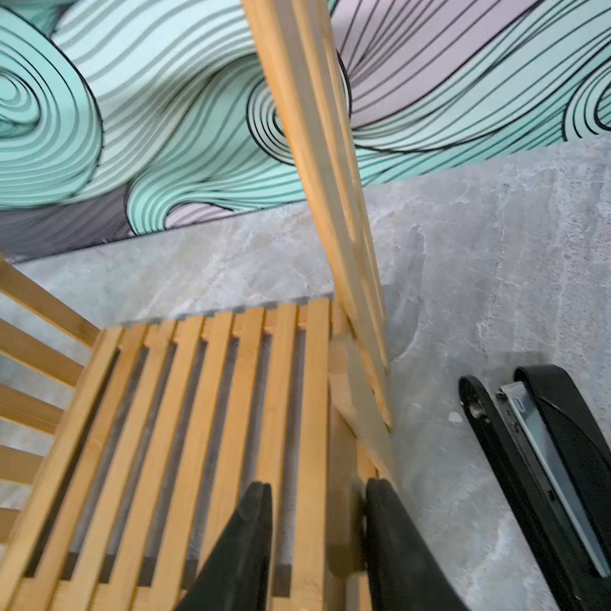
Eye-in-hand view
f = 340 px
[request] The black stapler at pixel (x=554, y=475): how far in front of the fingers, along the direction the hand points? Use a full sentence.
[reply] Projected onto the approach axis, the distance from the fingertips to the black stapler at pixel (x=554, y=475) comes to 6.6 centimeters.
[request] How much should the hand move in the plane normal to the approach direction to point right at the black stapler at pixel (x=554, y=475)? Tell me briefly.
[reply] Move the gripper 13.1 centimeters right and 7.5 centimeters down.
